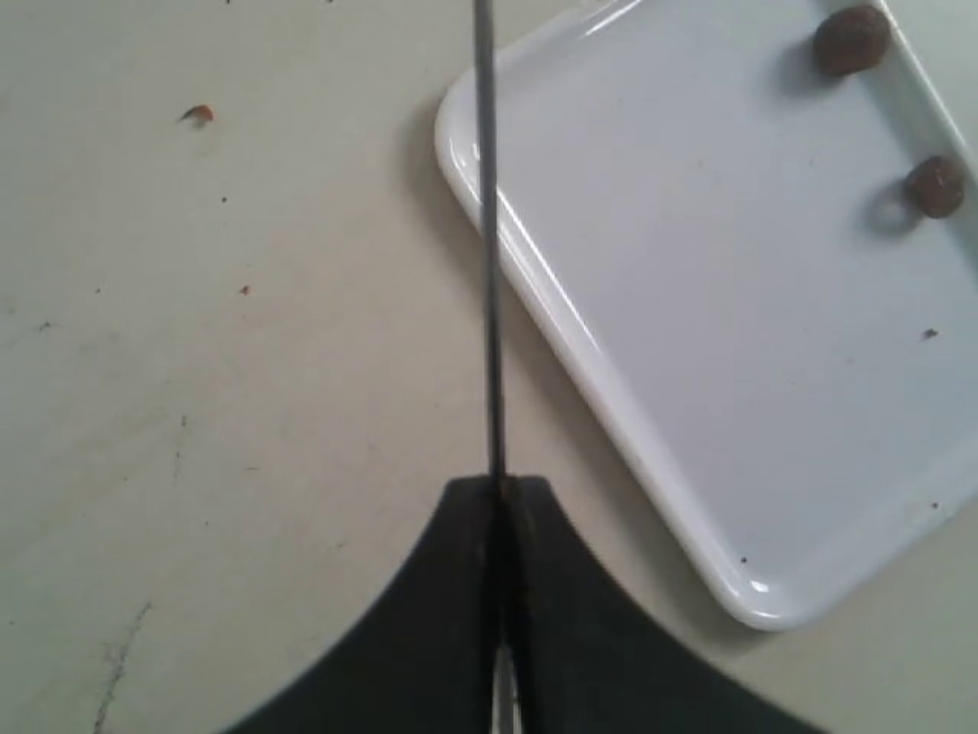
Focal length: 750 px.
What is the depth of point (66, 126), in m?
0.276
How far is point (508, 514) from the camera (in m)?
0.102
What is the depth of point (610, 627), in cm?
7.5
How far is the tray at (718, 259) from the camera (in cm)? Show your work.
True span ≈ 19.2 cm
Edges: (578, 384), (963, 143)
Span in the image = √((963 − 578)² + (384 − 143)²) = 454 px
Depth = focal length × true span ÷ span in the image = 750 × 19.2 ÷ 454 = 31.7 cm
